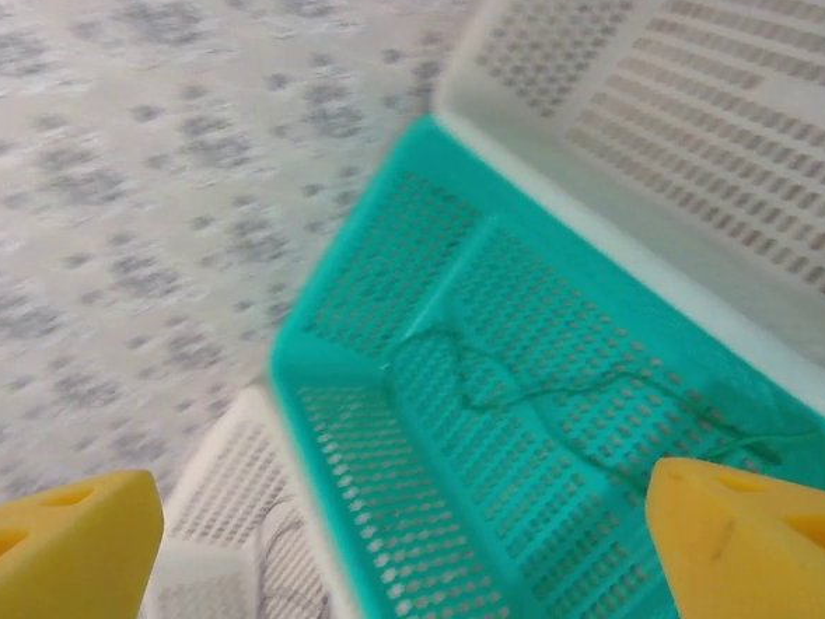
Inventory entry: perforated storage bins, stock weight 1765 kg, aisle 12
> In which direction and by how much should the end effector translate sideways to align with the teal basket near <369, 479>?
2.1 cm to the left
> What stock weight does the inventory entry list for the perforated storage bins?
The entry lists a stock weight of 1765 kg.
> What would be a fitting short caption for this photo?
Plastic baskets on a patterned surface
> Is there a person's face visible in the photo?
No, there is no face in view.
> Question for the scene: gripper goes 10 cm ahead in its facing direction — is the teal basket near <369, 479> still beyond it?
yep
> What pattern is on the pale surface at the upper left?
It has scattered grey, blotchy clusters on a pale background.
